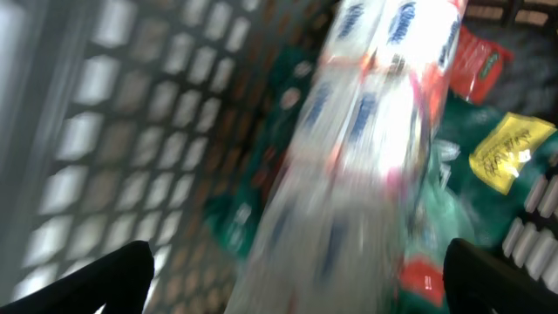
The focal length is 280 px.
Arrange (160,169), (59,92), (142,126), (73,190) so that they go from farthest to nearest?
(160,169) → (142,126) → (73,190) → (59,92)

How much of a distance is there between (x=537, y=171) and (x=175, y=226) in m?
0.290

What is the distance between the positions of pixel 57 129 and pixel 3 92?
0.030m

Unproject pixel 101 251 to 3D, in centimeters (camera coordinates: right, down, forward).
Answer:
(-13.7, 7.2, 21.4)

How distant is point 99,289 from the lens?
0.074 meters

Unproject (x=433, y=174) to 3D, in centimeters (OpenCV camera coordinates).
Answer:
(11.5, 1.3, 21.1)

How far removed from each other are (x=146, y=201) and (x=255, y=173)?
0.308 feet

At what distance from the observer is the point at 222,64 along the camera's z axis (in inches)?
9.84

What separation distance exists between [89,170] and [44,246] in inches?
2.16

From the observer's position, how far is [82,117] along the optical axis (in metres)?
0.177

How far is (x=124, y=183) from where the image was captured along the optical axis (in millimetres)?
215

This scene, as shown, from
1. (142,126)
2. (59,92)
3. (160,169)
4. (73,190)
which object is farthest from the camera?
(160,169)

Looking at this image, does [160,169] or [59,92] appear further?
[160,169]

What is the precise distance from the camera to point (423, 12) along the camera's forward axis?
15.5 cm

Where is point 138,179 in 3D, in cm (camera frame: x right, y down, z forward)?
(-11.3, 1.7, 22.3)

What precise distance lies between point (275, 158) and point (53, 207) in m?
0.158

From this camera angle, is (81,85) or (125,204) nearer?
(81,85)

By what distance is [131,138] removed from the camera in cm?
20.8

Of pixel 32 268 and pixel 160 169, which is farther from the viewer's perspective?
pixel 160 169

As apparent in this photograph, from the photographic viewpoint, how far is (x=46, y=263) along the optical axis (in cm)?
18.6

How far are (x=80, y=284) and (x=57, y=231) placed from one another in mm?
156

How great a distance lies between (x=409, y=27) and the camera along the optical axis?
0.155 metres

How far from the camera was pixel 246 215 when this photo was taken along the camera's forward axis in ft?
0.828
